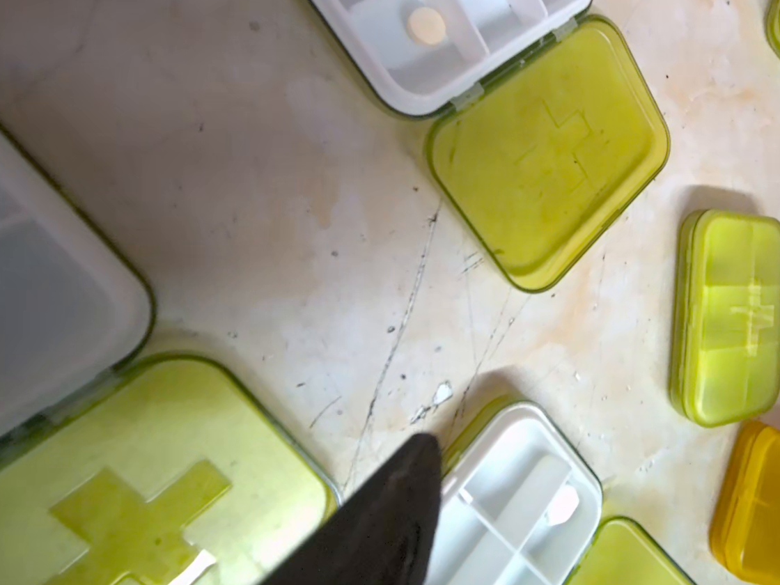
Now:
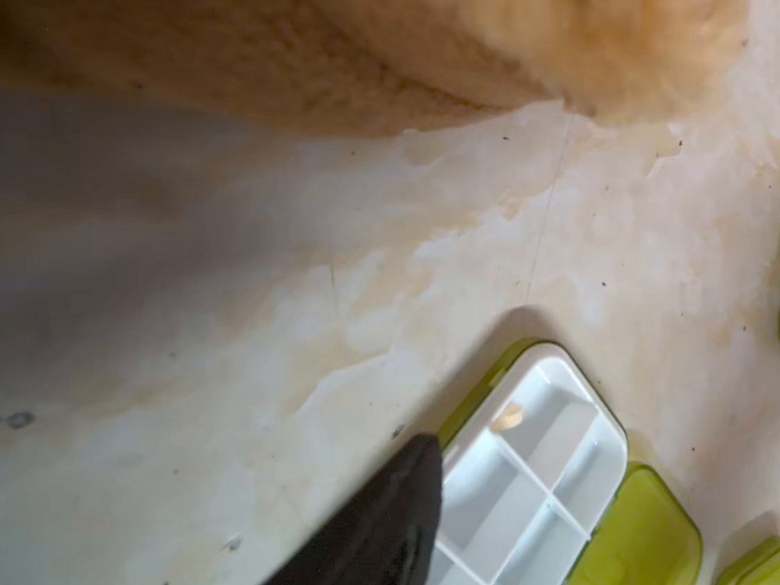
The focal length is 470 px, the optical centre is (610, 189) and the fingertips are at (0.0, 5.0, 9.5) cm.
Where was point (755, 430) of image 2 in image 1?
[735, 108]
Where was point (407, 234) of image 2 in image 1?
out of view
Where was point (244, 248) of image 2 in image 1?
out of view
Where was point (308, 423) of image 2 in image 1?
out of view
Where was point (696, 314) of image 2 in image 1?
out of view
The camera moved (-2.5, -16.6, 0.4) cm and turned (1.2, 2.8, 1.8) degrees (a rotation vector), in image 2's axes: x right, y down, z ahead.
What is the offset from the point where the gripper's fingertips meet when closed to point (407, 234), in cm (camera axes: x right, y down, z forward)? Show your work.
Same point in image 1: out of view, so can't triangulate
Depth by eye ≈ 14.6 cm
Right of the camera = (x - centre x) * depth / focal length = (407 - 610) * 14.6 / 470 = -6.3 cm
Down from the camera = (y - centre y) * depth / focal length = (234 - 189) * 14.6 / 470 = 1.4 cm
Offset = (right, down, depth) - fingertips = (-6.3, 1.4, 14.6) - (0.0, 5.0, 9.5) = (-6.3, -3.6, 5.1) cm
If I closed now, would that point be between the fingertips? no
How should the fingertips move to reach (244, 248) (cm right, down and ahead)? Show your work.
Same point in image 1: out of view, so can't triangulate
Depth by eye ≈ 12.0 cm
Right of the camera = (x - centre x) * depth / focal length = (244 - 610) * 12.0 / 470 = -9.3 cm
Down from the camera = (y - centre y) * depth / focal length = (248 - 189) * 12.0 / 470 = 1.5 cm
Offset = (right, down, depth) - fingertips = (-9.3, 1.5, 12.0) - (0.0, 5.0, 9.5) = (-9.3, -3.5, 2.5) cm
If I closed now, would that point be between the fingertips? no
